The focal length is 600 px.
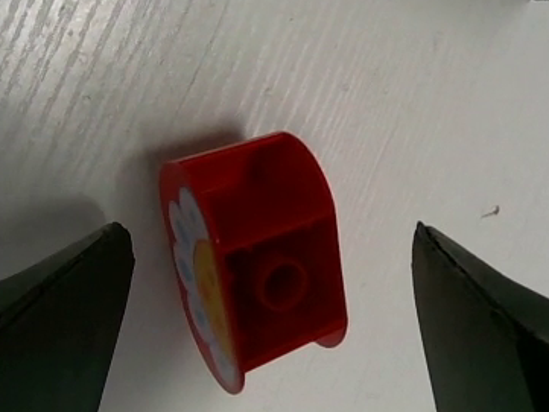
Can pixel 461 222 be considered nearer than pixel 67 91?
No

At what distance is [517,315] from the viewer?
0.089 meters

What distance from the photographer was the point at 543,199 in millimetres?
252

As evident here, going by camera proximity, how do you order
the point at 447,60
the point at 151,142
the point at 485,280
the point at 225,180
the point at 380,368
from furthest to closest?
the point at 380,368
the point at 447,60
the point at 151,142
the point at 225,180
the point at 485,280

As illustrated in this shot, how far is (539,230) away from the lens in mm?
255

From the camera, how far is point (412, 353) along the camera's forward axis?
236 mm

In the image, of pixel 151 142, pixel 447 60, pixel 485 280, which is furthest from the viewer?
pixel 447 60

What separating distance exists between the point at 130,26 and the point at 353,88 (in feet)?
0.241

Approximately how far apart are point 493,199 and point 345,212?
0.073m

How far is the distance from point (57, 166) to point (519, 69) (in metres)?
0.171

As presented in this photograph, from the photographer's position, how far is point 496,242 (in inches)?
9.59

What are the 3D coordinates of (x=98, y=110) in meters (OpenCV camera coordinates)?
(-0.045, -0.025, 0.153)

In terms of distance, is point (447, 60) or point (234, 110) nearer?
point (234, 110)

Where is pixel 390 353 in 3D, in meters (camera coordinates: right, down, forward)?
(0.044, 0.056, 0.229)

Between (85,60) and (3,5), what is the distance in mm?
22

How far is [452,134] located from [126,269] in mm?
128

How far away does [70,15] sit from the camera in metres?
0.143

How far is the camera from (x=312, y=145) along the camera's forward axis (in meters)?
0.187

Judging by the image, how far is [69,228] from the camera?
15.7cm

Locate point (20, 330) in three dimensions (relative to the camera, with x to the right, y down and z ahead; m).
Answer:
(-0.038, 0.019, 0.092)

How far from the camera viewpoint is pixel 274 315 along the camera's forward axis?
147mm

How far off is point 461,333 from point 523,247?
6.49 inches
